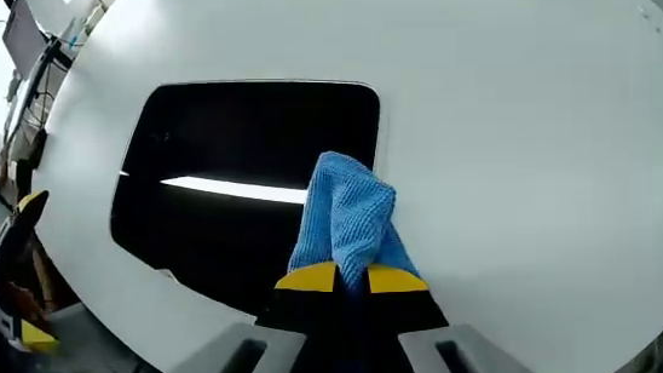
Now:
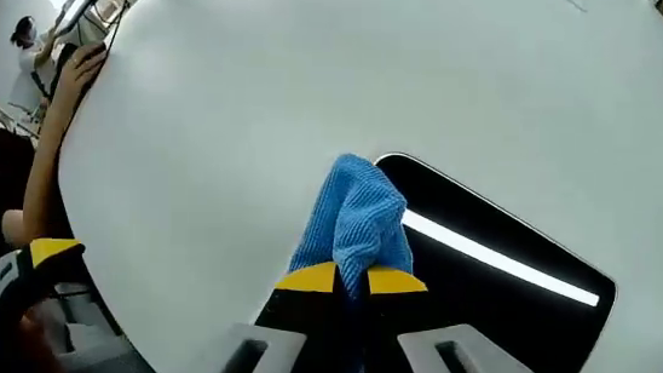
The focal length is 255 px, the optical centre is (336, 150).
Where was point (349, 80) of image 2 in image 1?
[143, 65]
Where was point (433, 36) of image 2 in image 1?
[186, 17]
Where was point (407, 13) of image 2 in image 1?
[177, 14]
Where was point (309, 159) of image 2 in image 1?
[125, 109]
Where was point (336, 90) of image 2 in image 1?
[138, 72]
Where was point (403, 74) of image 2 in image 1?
[166, 46]
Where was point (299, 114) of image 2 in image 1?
[123, 93]
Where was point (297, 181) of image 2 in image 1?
[121, 122]
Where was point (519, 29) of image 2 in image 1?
out of view
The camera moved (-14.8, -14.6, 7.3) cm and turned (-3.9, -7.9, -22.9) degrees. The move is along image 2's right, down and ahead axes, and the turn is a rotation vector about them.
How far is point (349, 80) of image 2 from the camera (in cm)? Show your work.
Match in image 1: (143, 65)
Lens distortion: too large to triangulate
Depth ≈ 17.2 cm
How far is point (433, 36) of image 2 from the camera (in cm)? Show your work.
Match in image 1: (186, 17)
Lens distortion: too large to triangulate
Depth ≈ 17.8 cm
